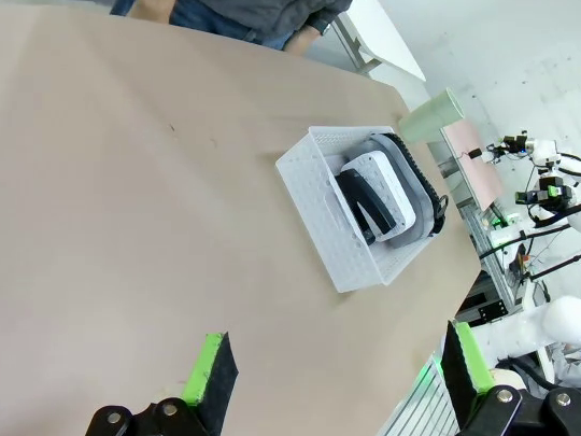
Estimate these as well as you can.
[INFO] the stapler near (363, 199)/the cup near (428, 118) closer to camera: stapler
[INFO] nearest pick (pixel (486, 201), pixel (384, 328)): pixel (384, 328)
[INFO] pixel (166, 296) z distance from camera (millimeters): 325
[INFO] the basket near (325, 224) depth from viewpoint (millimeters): 483
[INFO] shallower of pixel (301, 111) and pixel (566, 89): pixel (301, 111)
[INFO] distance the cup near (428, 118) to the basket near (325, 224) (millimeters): 579
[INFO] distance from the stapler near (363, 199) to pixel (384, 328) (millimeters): 196
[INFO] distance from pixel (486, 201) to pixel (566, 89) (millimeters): 1130
